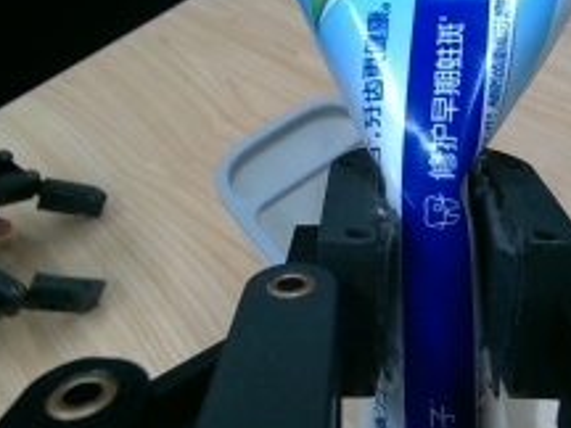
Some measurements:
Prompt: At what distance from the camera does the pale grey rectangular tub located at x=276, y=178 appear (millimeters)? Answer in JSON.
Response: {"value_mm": 252}

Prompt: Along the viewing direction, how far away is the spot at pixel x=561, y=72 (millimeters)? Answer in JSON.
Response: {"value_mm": 389}

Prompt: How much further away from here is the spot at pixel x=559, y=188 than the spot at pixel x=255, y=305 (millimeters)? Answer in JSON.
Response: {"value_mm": 260}

